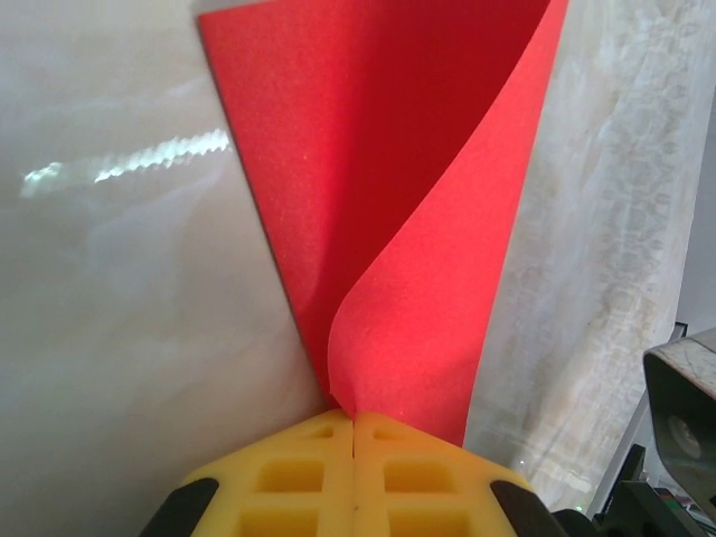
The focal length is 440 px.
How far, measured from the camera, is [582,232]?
192 millimetres

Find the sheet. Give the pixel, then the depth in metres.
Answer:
(392,169), 0.089 metres

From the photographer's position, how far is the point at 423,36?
0.289 feet

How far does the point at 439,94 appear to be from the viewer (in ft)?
0.309

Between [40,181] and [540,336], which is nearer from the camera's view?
[40,181]

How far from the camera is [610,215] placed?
219 millimetres

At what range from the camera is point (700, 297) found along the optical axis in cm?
52.4

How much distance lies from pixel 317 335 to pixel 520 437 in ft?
0.459

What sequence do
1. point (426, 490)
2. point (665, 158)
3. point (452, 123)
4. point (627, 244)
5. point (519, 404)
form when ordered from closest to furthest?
point (426, 490), point (452, 123), point (519, 404), point (627, 244), point (665, 158)

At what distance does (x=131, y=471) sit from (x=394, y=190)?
2.65 inches

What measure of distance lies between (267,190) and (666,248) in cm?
38.6

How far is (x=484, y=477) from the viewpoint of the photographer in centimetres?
6.4

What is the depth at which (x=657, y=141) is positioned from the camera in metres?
0.263

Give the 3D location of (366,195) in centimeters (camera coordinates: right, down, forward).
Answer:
(0.3, -1.5, 8.6)

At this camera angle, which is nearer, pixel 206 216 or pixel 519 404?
pixel 206 216

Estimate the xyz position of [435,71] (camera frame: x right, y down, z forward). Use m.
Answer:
(0.018, -0.042, 0.092)

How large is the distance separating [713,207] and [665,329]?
0.504 feet

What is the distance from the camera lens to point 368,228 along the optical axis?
8.8cm
